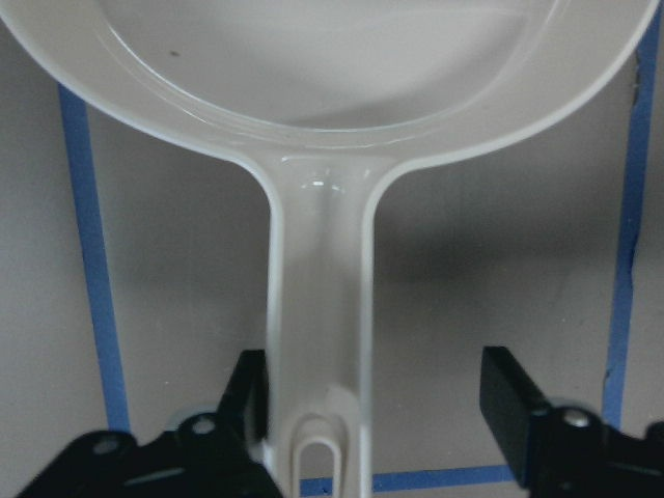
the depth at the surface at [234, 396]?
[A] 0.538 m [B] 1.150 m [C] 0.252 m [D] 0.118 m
[D]
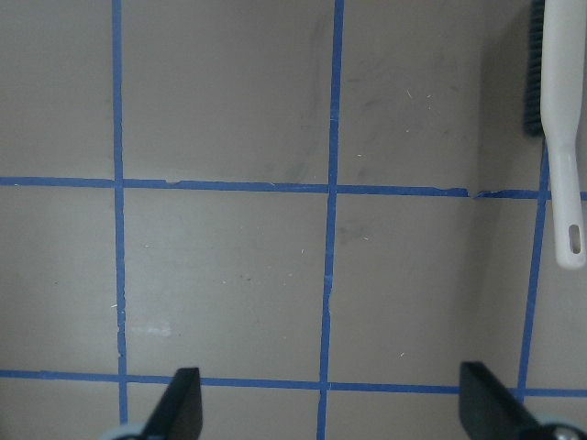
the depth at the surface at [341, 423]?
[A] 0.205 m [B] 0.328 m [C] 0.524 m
[C]
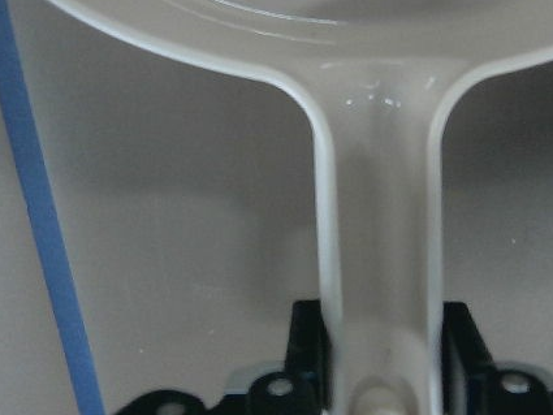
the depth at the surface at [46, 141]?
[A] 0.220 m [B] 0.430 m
[A]
